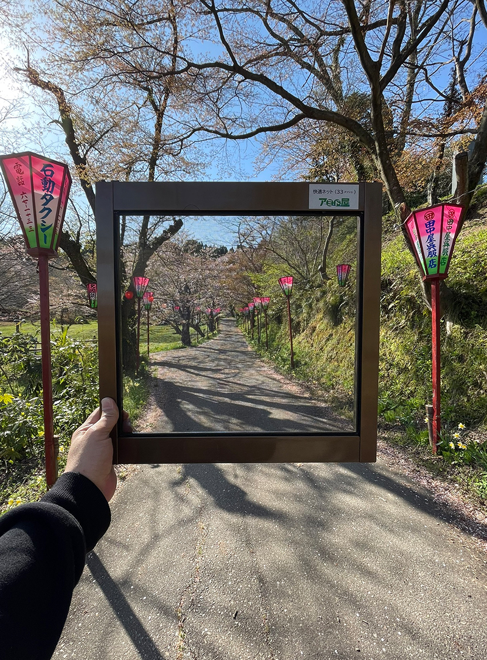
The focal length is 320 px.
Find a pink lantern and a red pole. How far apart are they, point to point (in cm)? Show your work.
Pink lantern: at (433, 269), depth: about 311.4 cm
Red pole: at (46, 373), depth: about 218.7 cm
Gap in the image plane: about 332.3 cm
Depth gap = 311.4 - 218.7 = 92.7 cm
Total distance = sqrt(gap in the image plane^2 + depth gap^2) = sqrt(332.3^2 + 92.7^2) = 345.0 cm
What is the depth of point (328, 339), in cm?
186.7
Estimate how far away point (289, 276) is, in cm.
176.6
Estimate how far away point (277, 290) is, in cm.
180.2
